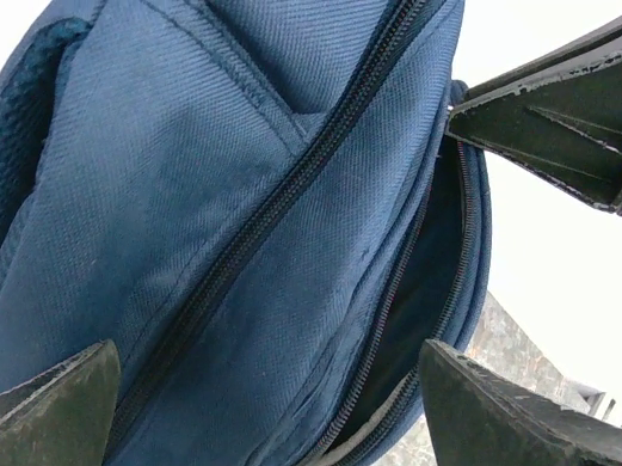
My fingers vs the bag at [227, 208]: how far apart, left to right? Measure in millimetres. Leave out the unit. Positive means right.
-10
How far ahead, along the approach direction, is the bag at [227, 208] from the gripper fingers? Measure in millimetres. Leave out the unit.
18
